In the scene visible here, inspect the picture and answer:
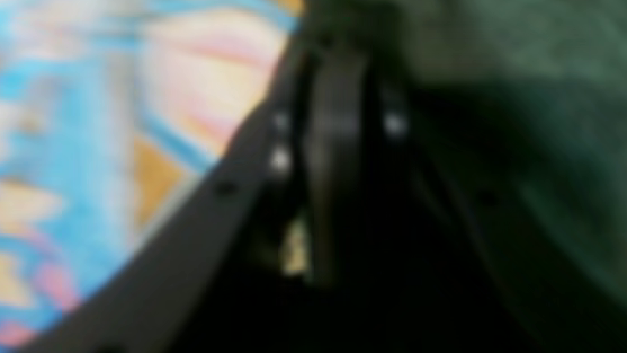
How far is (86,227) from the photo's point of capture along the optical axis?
142mm

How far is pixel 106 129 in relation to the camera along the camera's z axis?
136mm

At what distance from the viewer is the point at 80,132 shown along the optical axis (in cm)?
13.7

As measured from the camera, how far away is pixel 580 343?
0.059 metres

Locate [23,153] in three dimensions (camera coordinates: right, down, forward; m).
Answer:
(-0.063, -0.005, 0.139)

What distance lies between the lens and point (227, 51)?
0.421 ft

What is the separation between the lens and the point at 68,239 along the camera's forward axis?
14.3 cm

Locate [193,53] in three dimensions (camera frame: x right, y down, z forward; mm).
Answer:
(-25, -26, 130)

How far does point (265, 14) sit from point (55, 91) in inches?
1.92

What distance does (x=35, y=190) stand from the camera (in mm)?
141

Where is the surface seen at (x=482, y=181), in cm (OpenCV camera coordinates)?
(2.3, 0.1, 8.4)

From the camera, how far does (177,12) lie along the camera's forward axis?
0.420 feet

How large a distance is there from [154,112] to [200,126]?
0.010 meters

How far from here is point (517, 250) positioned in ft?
0.235
